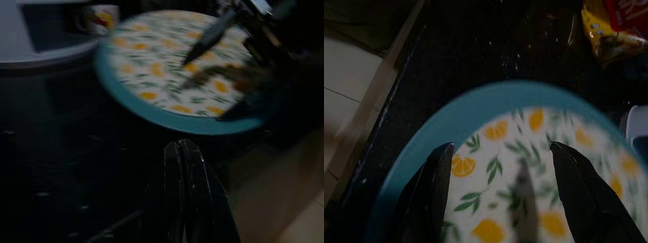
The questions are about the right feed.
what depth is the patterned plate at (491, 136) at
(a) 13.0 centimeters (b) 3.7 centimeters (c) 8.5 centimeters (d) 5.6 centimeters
(a) 13.0 centimeters
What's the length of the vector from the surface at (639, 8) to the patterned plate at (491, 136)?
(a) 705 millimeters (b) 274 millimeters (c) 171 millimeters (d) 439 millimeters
(b) 274 millimeters
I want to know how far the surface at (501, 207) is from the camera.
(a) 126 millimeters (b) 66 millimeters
(a) 126 millimeters
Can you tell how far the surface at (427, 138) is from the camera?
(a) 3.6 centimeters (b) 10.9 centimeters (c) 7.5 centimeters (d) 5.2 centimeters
(b) 10.9 centimeters
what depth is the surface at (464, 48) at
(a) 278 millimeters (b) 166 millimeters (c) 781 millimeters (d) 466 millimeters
(b) 166 millimeters
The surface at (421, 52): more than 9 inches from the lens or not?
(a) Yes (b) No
(b) No
